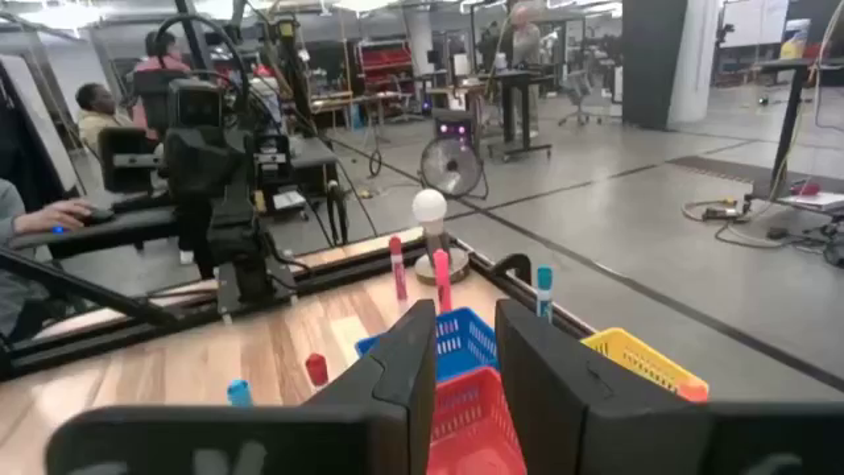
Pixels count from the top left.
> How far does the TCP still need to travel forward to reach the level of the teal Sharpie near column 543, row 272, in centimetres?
35.7 cm
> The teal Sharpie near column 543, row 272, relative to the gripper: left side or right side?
right
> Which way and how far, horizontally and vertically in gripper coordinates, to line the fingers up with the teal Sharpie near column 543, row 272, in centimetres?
right by 12.9 cm and down by 15.5 cm
